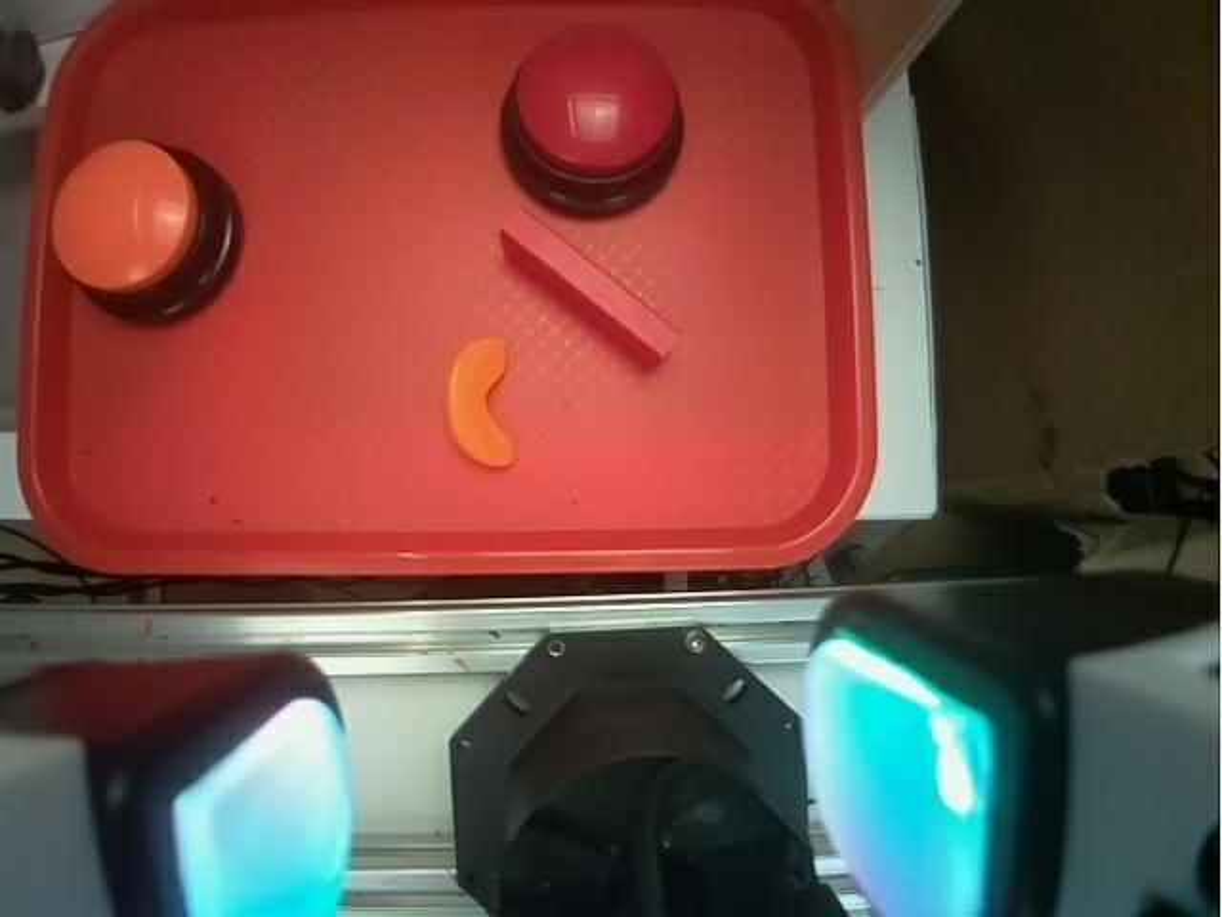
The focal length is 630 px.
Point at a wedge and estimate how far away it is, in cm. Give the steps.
Pixel: (482, 402)
Edges: (474, 343), (483, 465)
Size in the image = √((483 - 474)² + (465 - 343)²) = 122 px
Physical size ≈ 5.7 cm
Depth = focal length · physical size / size in the image = 630 · 5.7 / 122 = 29.4 cm
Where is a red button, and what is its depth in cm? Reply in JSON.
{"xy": [594, 109], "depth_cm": 27.5}
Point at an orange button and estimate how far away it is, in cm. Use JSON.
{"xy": [140, 222], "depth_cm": 26.5}
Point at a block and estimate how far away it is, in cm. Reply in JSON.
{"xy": [587, 289], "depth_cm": 28.1}
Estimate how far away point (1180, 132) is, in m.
0.232
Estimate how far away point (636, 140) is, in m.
0.281
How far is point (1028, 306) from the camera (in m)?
0.314
